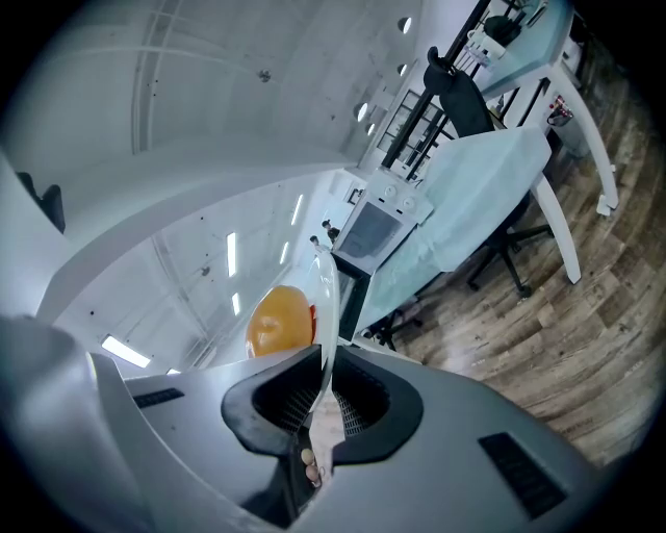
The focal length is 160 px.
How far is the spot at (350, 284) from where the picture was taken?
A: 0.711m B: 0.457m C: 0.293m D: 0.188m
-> A
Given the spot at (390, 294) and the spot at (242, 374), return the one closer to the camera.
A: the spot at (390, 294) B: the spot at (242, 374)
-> B
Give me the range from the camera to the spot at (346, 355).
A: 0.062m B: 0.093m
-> B
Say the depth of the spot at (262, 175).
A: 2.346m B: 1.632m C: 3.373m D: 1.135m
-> B
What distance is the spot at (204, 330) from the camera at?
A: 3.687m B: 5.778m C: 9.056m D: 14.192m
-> A
